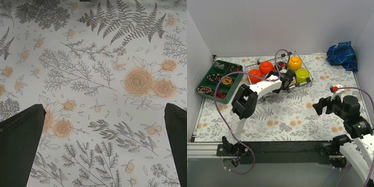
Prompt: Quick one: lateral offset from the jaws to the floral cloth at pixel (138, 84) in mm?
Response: 53mm right

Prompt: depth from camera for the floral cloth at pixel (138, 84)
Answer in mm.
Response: 344mm

